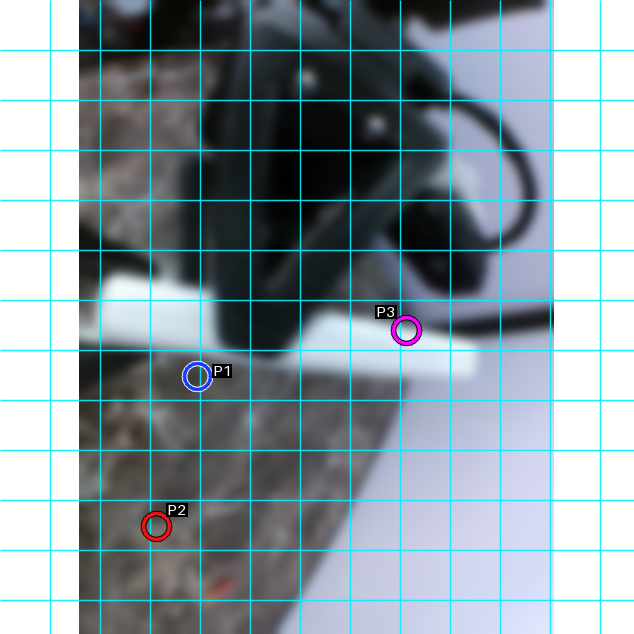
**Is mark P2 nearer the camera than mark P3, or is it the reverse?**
Mark P3

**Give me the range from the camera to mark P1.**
34.6 centimeters

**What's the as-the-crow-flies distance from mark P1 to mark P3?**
29.7 centimeters

